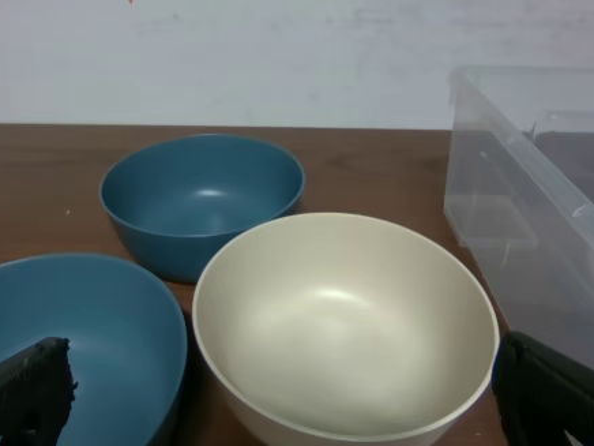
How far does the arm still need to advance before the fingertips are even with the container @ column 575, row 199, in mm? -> 119
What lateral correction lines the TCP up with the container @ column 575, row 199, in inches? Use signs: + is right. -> 5.7
